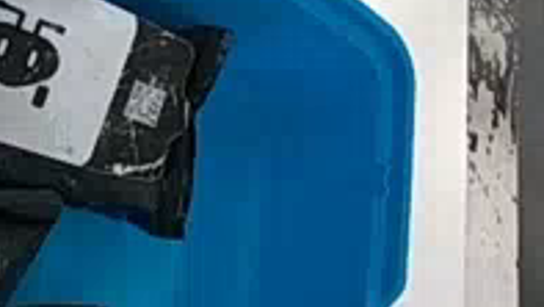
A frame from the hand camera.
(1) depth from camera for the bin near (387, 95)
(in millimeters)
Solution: 272
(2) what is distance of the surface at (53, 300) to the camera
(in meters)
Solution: 0.226
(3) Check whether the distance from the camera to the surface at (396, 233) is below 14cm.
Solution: No
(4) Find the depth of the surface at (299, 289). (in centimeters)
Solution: 26.5
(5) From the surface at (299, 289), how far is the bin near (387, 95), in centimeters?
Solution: 9.6
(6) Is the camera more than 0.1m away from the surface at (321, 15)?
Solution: Yes
